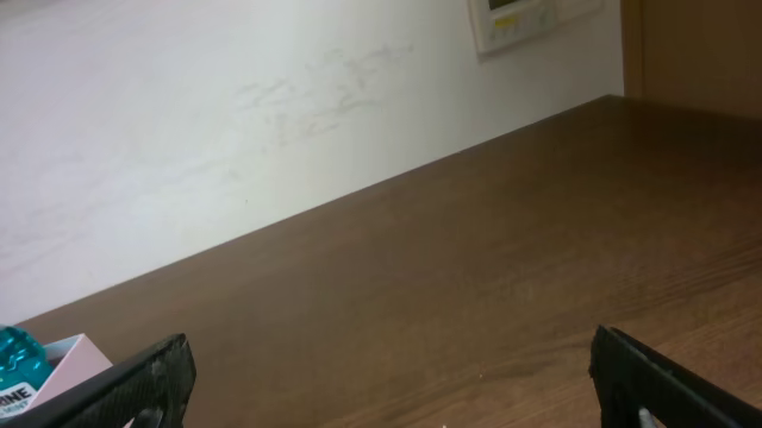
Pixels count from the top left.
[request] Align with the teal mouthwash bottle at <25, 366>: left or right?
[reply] left
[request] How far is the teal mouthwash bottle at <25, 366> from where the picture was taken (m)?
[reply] 0.274
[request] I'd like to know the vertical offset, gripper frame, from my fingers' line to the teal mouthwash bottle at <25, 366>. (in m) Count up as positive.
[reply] -0.143
